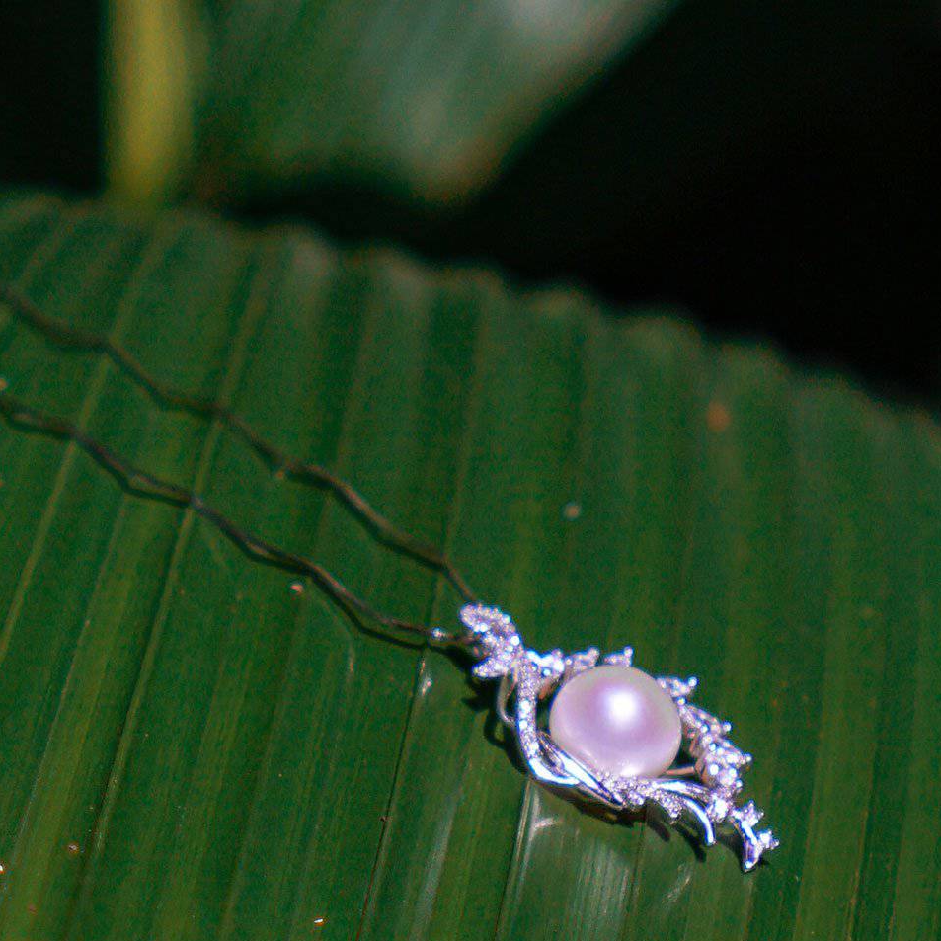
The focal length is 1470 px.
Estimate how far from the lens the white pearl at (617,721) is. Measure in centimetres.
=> Roughly 10 cm.
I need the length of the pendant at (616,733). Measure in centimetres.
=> Roughly 3 cm.
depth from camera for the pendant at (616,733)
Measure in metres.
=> Roughly 0.10 m.
